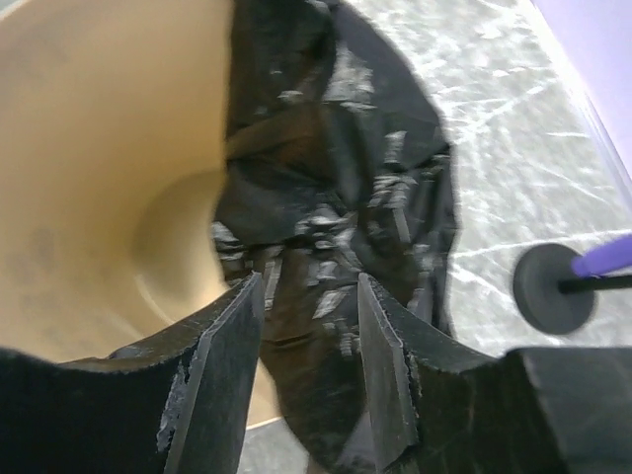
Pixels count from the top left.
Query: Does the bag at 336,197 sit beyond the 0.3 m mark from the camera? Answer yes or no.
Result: No
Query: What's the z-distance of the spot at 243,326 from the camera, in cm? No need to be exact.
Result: About 11 cm from the camera.
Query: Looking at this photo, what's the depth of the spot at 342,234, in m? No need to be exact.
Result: The camera is 0.18 m from the spot at 342,234.
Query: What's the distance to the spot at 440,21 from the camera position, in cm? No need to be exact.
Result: 54 cm or so.
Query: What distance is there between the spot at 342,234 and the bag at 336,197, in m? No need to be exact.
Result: Approximately 0.02 m.
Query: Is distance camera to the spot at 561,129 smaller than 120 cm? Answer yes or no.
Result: Yes
